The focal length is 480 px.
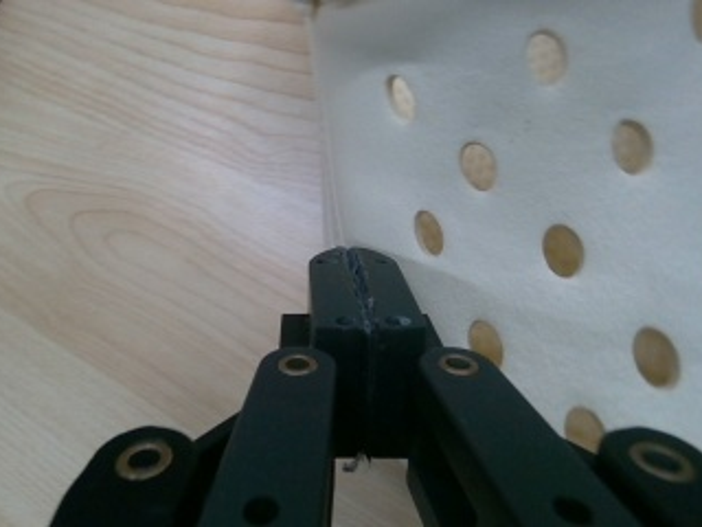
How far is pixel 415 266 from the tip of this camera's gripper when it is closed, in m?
0.046

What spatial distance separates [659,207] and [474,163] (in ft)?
0.172

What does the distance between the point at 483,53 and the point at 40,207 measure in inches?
7.53

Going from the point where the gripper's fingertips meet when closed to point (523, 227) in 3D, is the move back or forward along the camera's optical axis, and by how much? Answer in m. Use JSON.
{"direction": "forward", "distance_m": 0.036}

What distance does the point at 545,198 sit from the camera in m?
0.149

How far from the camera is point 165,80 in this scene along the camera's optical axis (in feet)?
0.674

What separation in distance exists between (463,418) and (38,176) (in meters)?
0.220

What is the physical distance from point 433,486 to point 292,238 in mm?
114

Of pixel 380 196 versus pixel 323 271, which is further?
pixel 380 196

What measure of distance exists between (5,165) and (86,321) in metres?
0.096

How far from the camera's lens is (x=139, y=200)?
0.623 ft

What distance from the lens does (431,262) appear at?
152 millimetres

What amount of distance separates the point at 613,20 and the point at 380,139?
0.256 feet

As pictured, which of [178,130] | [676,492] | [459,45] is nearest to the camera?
[676,492]

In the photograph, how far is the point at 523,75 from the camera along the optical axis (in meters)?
0.159

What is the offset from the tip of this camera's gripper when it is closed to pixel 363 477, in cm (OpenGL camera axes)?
(0.4, -5.7, -3.4)

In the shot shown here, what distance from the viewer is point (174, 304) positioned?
17.4cm

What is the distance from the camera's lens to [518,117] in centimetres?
15.8

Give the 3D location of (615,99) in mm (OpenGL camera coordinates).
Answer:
(79, 49, -150)

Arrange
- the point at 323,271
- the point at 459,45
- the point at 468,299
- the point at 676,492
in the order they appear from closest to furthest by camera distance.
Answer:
the point at 676,492
the point at 323,271
the point at 468,299
the point at 459,45

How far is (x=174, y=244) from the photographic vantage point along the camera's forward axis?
0.181 metres

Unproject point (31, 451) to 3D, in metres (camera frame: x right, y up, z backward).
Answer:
(-0.121, -0.071, -0.169)

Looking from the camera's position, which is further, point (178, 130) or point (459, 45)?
point (178, 130)

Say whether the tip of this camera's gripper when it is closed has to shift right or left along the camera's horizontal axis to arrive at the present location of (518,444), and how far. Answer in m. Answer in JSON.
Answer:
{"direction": "right", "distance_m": 0.021}

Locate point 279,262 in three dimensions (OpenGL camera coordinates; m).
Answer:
(-0.026, 0.000, -0.170)

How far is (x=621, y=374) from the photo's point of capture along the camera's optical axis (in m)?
0.123

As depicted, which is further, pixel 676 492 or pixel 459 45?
pixel 459 45
